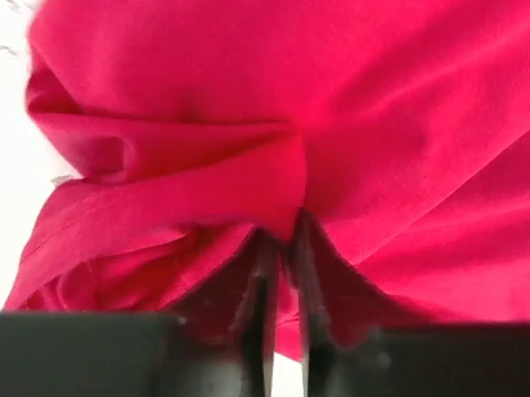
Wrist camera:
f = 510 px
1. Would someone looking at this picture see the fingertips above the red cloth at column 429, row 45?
No.
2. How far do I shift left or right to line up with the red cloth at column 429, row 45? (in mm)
33 mm right.
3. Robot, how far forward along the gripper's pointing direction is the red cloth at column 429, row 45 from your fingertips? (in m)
Approximately 0.011 m.
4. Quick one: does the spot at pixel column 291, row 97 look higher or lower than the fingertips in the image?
Higher.
